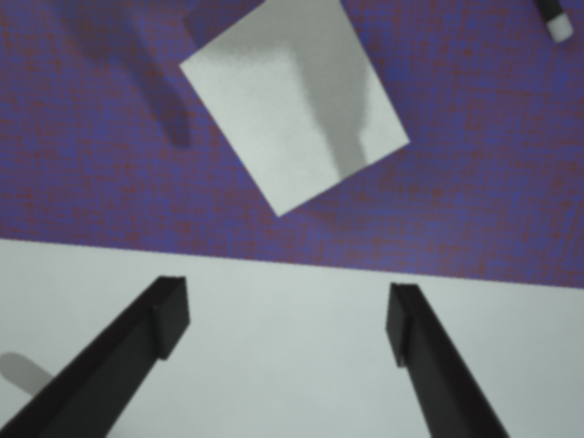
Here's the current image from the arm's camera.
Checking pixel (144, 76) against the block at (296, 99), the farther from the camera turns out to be pixel (144, 76).
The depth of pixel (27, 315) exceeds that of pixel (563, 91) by 8 cm.
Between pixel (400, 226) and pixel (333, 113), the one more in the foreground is pixel (333, 113).
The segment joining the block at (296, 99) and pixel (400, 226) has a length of 9 cm.
